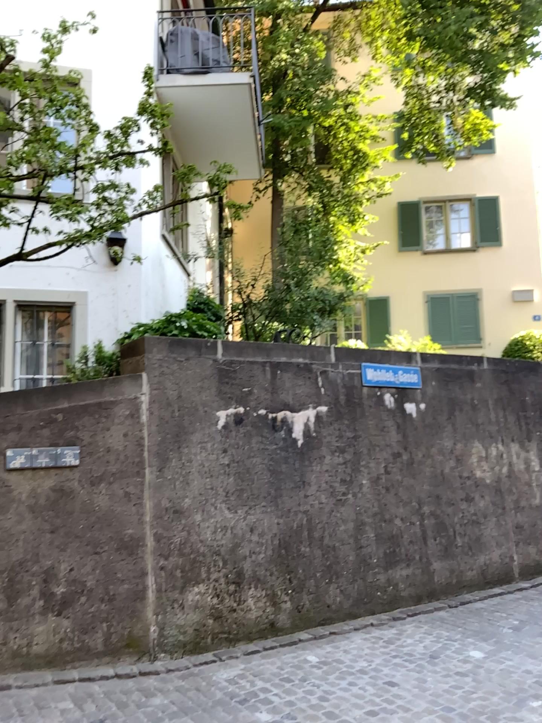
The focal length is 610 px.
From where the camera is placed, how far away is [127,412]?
13.3 ft

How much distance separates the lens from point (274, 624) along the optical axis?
14.5 ft

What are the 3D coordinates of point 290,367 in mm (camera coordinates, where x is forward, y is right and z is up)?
(4945, 152, -63)

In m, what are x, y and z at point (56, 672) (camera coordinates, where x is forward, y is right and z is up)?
(3.49, -1.25, -1.80)

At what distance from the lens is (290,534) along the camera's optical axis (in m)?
4.70

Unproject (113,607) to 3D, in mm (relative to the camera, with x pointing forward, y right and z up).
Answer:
(3764, -990, -1541)

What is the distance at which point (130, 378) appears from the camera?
4.14m

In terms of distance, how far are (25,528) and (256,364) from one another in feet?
6.70

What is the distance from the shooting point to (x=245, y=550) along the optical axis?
14.4ft

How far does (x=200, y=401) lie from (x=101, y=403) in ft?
2.41

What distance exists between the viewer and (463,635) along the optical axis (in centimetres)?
450

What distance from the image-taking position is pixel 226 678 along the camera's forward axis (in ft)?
11.8

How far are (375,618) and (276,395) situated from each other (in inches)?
76.2

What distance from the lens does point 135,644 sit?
12.5ft

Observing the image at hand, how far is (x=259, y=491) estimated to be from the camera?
459 centimetres

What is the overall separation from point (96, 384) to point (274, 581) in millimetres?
1961
